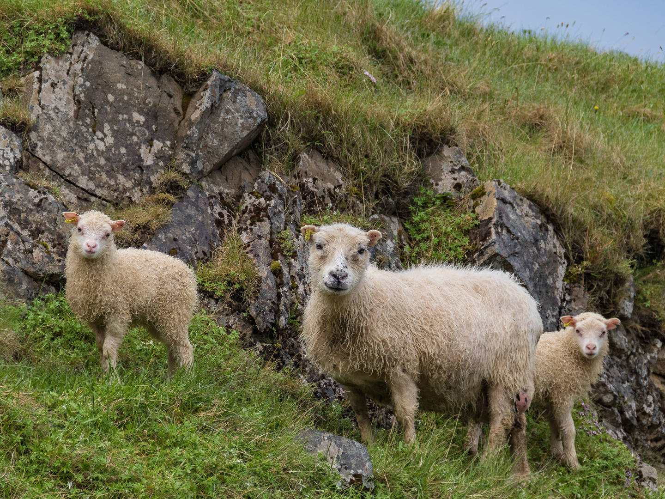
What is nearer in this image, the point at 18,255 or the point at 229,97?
the point at 18,255

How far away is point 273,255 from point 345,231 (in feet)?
11.4

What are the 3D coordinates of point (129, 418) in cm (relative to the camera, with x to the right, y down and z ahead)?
(-137, 114, 803)

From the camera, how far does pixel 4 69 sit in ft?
46.6

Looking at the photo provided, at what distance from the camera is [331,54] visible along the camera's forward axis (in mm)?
19891

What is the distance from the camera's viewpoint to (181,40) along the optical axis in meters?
16.0

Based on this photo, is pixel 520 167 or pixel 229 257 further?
pixel 520 167

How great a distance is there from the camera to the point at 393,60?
22.9 metres

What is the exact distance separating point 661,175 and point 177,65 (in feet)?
34.7

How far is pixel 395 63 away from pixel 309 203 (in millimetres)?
7830

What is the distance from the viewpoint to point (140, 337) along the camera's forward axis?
1204cm

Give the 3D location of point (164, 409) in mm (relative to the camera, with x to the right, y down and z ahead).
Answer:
(-1177, 1119, 8342)

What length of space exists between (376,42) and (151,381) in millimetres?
15273

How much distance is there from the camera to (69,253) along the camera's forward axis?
10.2 m

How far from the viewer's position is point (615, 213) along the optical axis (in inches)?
767

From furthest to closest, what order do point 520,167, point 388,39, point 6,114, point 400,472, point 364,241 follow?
point 388,39 → point 520,167 → point 6,114 → point 364,241 → point 400,472

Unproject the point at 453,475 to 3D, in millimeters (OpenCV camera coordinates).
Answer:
(950, 1772, 9344)

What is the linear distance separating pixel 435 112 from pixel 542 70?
11216 millimetres

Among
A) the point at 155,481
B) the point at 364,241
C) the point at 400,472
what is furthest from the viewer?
the point at 364,241

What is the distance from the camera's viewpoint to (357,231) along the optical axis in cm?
1084

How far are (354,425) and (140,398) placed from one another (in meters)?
5.00

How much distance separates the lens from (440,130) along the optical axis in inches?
715

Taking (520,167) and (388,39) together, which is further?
(388,39)
